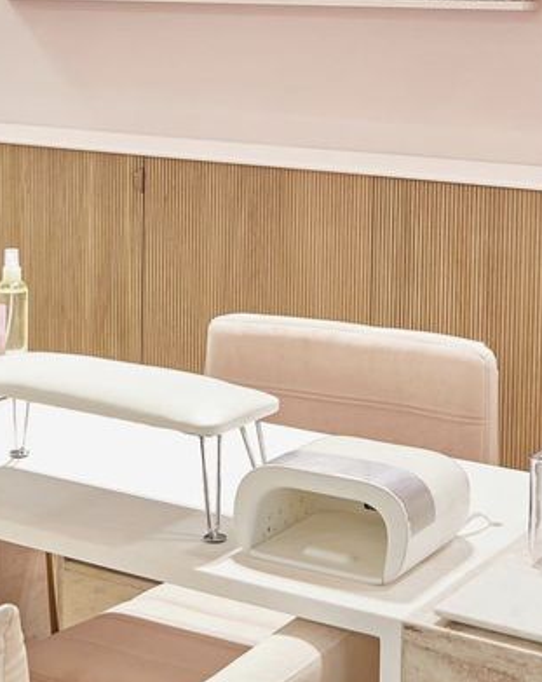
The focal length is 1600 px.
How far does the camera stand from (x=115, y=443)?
96.2 inches

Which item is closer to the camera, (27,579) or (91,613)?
(27,579)

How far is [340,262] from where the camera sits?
391 centimetres

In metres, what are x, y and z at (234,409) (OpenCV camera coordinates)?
(-0.05, 0.08, 2.00)

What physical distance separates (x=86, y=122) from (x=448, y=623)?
3266 mm

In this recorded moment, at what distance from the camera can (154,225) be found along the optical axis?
414 centimetres

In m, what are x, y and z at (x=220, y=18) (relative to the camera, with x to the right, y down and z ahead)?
(-0.14, -0.92, 4.52)

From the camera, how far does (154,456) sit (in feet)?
7.84

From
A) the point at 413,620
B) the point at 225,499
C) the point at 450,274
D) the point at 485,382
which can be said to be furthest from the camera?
the point at 450,274

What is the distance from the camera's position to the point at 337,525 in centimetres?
204

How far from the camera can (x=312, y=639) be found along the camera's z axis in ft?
5.95

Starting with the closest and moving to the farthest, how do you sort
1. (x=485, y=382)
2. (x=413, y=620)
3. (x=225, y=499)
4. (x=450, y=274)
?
(x=413, y=620) → (x=225, y=499) → (x=485, y=382) → (x=450, y=274)

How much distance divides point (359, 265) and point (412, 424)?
1.27m

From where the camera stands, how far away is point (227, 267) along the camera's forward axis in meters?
4.05

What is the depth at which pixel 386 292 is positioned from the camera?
3.87m

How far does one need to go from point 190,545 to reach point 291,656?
0.31 metres

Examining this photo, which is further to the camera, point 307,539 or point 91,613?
point 91,613

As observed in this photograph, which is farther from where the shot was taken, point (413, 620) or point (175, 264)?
point (175, 264)

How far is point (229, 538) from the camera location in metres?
2.04

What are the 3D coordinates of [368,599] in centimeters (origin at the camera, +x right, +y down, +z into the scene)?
(11, 29, 184)

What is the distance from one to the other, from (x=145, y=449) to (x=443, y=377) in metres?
0.53

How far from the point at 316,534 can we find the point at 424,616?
255mm

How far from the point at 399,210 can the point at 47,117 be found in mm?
1508
